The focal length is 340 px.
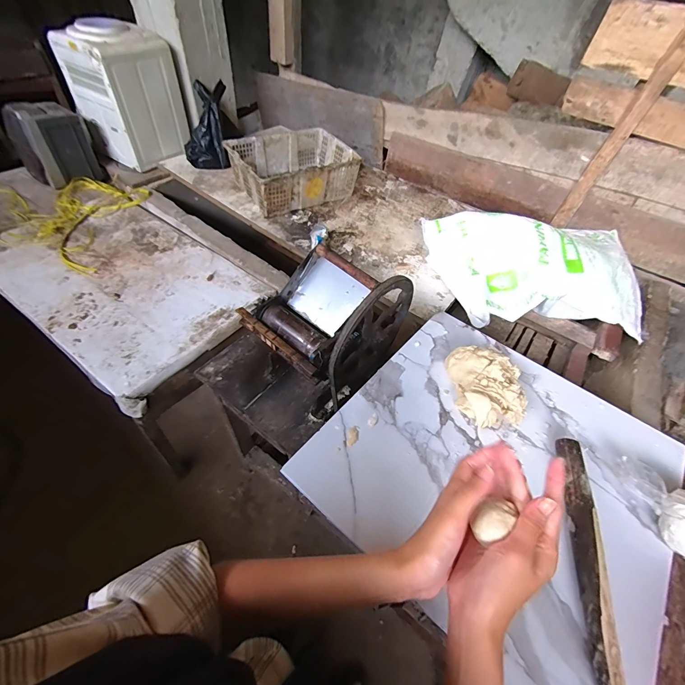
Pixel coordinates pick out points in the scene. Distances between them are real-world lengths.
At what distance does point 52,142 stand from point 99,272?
64.9cm

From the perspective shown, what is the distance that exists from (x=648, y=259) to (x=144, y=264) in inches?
73.85

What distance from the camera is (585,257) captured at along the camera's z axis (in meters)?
0.988

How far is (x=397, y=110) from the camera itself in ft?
4.869

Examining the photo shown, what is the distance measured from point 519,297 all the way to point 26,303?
1.478 metres

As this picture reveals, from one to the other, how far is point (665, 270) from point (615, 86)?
0.704 metres

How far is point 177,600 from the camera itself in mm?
264

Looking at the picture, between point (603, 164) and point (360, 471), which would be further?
point (603, 164)

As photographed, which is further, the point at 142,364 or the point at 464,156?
the point at 464,156

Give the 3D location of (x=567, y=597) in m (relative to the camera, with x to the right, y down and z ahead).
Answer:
(0.286, 0.324, 0.426)

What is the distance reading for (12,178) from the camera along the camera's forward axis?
138.5 cm

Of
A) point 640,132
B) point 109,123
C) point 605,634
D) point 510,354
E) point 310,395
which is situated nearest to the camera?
point 605,634

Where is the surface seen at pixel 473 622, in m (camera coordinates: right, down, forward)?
(0.099, 0.211, 0.253)

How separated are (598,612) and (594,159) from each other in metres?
1.441

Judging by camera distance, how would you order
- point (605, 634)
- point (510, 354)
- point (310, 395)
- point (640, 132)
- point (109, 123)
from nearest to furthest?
point (605, 634) < point (510, 354) < point (310, 395) < point (640, 132) < point (109, 123)

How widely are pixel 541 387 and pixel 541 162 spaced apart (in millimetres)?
1128

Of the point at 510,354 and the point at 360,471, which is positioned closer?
the point at 360,471

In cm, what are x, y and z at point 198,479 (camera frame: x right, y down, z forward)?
(-54.1, 51.6, 125.8)

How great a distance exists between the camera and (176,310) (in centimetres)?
101.1

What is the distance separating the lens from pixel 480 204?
1.535 meters

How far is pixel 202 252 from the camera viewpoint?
3.962ft

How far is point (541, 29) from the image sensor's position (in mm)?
1850

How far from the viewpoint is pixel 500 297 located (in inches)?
41.95
